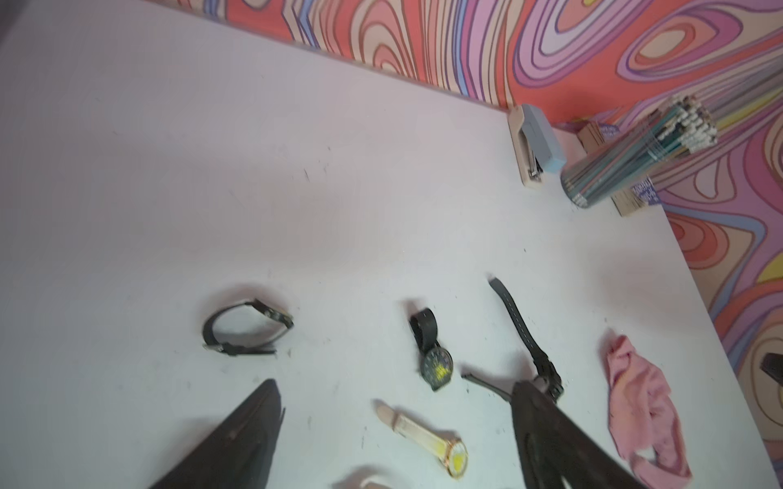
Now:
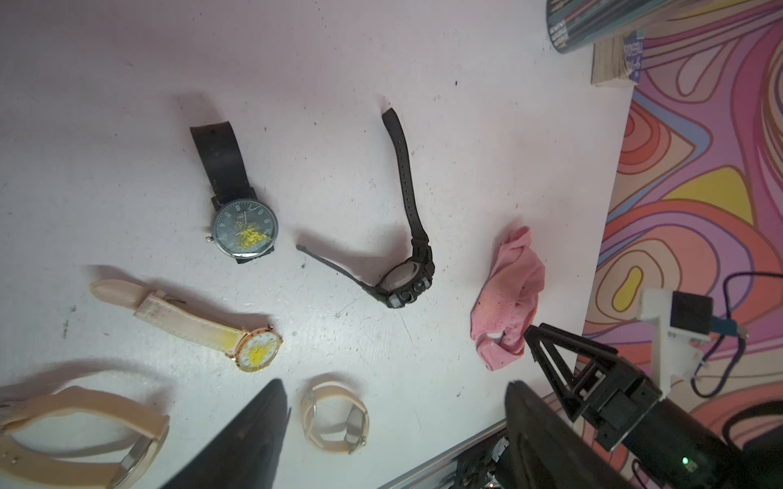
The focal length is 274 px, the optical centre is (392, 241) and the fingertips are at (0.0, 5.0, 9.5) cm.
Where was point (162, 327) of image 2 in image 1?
[408, 438]
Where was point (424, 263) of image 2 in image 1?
[551, 375]
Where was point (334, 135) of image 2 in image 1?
[466, 301]
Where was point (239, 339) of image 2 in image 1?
[446, 448]
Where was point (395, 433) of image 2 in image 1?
out of view
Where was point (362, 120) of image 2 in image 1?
[478, 288]
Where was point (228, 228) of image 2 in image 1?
[429, 367]
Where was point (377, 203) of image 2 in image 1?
[500, 338]
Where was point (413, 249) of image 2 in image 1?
[537, 368]
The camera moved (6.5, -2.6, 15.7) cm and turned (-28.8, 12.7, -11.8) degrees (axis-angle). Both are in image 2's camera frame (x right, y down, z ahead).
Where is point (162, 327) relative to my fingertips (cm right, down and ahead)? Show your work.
Match in image 1: (408, 438)
Lens distortion: small
Without the rotation = (408, 438) rotated by (28.8, -12.7, 11.8) degrees = (327, 270)
Disparity in x = 327 - 162 = 165 px
Pixels from centre = 327 - 392 = -65 px
Depth = (focal length * move right - pixels from centre * move ahead) / disparity = (274 * 6.5 - (-65) * 15.7) / 165 = (1781 - (-1020.5)) / 165 = 2801.5 / 165 = 17.0 cm
Right of the camera ~ -14.3 cm
Down from the camera ~ 5.1 cm
From the fingertips = (right, down, depth) - fingertips = (-14.3, 5.1, 17.0) - (0.0, 5.0, 9.5) = (-14.3, 0.1, 7.5) cm
Between the fingers? no
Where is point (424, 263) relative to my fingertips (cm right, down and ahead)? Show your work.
Match in image 1: (551, 375)
Lens distortion: small, but non-square pixels can throw off triangulation
Depth by eye ~ 24.1 cm
Right of the camera = (x - centre x) * depth / focal length = (424 - 392) * 24.1 / 274 = 2.8 cm
Down from the camera = (y - centre y) * depth / focal length = (263 - 241) * 24.1 / 274 = 1.9 cm
From the fingertips = (right, down, depth) - fingertips = (2.8, 1.9, 24.1) - (0.0, 5.0, 9.5) = (2.8, -3.1, 14.6) cm
Between the fingers? no
